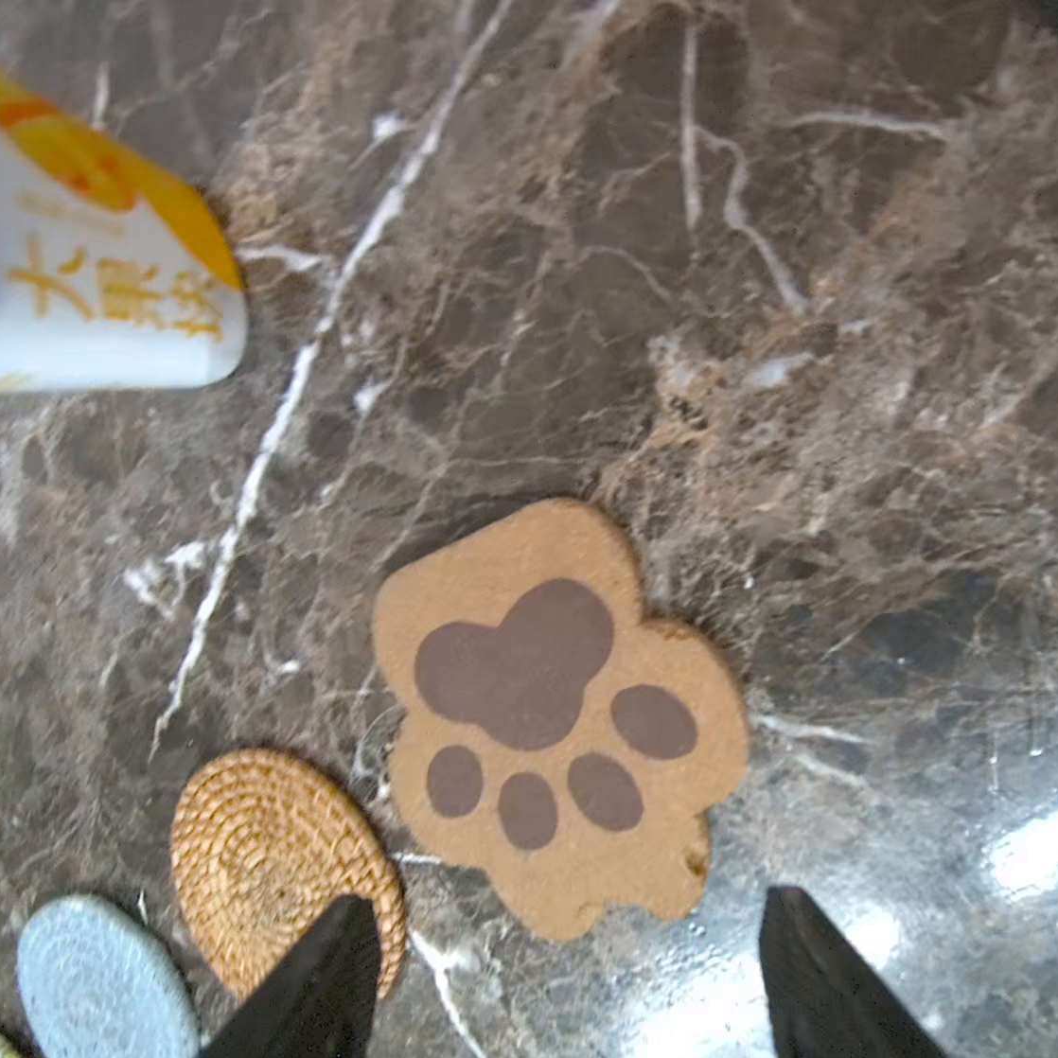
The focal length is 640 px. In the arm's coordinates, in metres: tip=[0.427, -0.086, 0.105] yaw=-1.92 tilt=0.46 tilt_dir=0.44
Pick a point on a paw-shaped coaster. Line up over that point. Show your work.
Paw-shaped coaster: pixel (568, 750)
Spot straight below the gripper: (677, 713)
Gap right in the image ≈ -0.033 m
Gap up in the image ≈ -0.015 m
Image right, in the arm's axes = (cos(yaw), sin(yaw)) = (cos(-1.92), sin(-1.92)) = (-0.342, -0.940)
Image up, in the arm's axes = (-sin(yaw), cos(yaw)) = (0.940, -0.342)
Move = gap right × image right + gap up × image up = -0.033 × (-0.342, -0.940) + (-0.015) × (0.940, -0.342) = (-0.003, 0.036) m
New position = tip + move = (0.427, -0.086) + (-0.003, 0.036) = (0.424, -0.050) m
Distance to move = √((-0.003)² + 0.036²) = 0.036 m
Already lined up (within 0.02 m)? 0.036 ≥ 0.02, so no
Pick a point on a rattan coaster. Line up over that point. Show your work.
Rattan coaster: pixel (278, 845)
Spot straight below the gripper: (677, 713)
Gap right in the image ≈ -0.147 m
Gap up in the image ≈ -0.067 m
Image right, in the arm's axes = (cos(yaw), sin(yaw)) = (cos(-1.92), sin(-1.92)) = (-0.342, -0.940)
Image up, in the arm's axes = (-sin(yaw), cos(yaw)) = (0.940, -0.342)
Move = gap right × image right + gap up × image up = -0.147 × (-0.342, -0.940) + (-0.067) × (0.940, -0.342) = (-0.013, 0.161) m
New position = tip + move = (0.427, -0.086) + (-0.013, 0.161) = (0.414, 0.075) m
Distance to move = √((-0.013)² + 0.161²) = 0.162 m
Already lined up (within 0.02 m)? 0.162 ≥ 0.02, so no
